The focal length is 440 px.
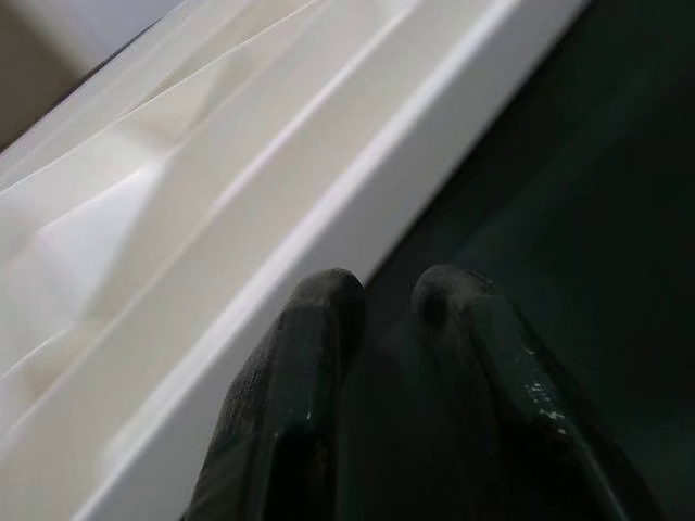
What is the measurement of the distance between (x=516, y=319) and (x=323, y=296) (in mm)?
33

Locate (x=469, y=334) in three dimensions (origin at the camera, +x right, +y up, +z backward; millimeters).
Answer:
(19, -12, -70)

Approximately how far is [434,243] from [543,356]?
7.0 cm

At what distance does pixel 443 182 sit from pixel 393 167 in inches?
0.92

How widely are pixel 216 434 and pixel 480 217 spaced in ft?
0.32

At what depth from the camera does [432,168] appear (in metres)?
0.14

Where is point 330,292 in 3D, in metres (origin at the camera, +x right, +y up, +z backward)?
(-0.004, -0.006, -0.082)

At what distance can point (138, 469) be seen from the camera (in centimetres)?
9.2

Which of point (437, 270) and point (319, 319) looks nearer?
point (319, 319)

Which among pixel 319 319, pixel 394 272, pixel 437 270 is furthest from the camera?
pixel 394 272

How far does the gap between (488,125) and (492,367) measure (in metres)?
0.11

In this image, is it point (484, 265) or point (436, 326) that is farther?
point (484, 265)

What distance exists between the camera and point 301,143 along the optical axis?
0.452 feet

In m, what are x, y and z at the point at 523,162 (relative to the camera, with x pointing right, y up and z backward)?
(0.053, 0.030, -0.137)

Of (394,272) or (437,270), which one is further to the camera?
(394,272)

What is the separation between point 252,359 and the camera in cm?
6.9

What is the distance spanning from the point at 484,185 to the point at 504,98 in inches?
1.33

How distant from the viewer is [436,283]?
3.54 inches

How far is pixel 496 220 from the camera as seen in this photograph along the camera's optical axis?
12.9 centimetres

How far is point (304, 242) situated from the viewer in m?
0.12

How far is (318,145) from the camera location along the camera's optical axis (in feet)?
0.45

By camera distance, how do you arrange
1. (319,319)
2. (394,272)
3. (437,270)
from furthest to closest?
(394,272), (437,270), (319,319)

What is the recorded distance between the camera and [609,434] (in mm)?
58
